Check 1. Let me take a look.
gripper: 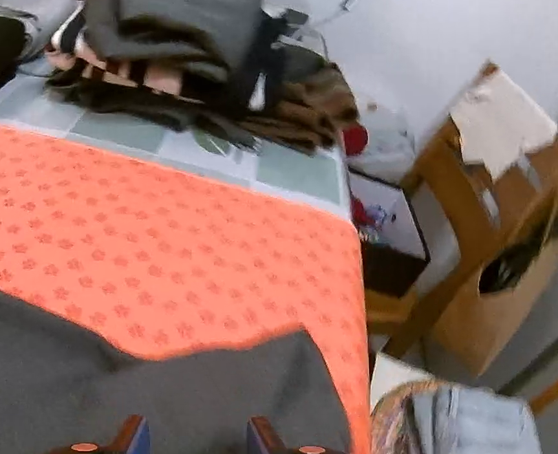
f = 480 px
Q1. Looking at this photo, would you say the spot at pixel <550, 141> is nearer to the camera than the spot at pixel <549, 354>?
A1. Yes

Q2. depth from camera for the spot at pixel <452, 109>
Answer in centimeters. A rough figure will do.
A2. 109cm

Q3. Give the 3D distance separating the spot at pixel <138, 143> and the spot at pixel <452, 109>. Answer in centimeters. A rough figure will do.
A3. 86cm

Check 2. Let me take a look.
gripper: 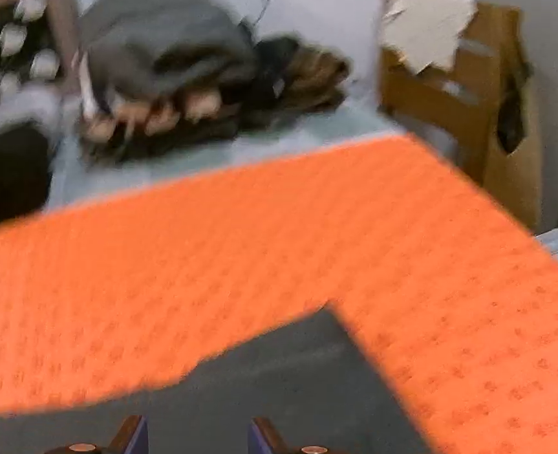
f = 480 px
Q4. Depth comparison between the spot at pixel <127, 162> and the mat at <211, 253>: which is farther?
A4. The spot at pixel <127, 162>

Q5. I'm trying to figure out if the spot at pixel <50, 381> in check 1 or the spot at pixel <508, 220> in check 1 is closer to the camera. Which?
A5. The spot at pixel <50, 381> in check 1

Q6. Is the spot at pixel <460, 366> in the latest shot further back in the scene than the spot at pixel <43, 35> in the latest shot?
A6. No

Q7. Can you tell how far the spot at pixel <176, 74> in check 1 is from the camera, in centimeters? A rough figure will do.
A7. 47cm

